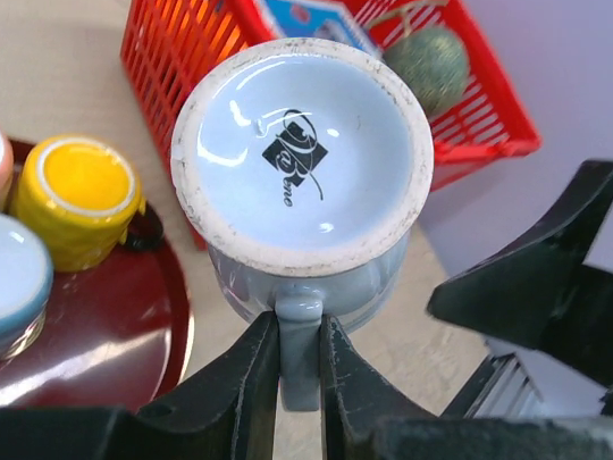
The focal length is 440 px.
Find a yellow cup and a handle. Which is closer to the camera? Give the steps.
Yellow cup: pixel (78, 194), depth ≈ 32.3 cm
Handle: pixel (300, 311), depth ≈ 12.7 cm
Comparison: 12.7 < 32.3
Closer to the camera: handle
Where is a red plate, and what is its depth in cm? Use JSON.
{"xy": [114, 343], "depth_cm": 37.9}
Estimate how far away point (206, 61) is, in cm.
37.4
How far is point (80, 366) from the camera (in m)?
0.355
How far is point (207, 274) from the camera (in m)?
0.467
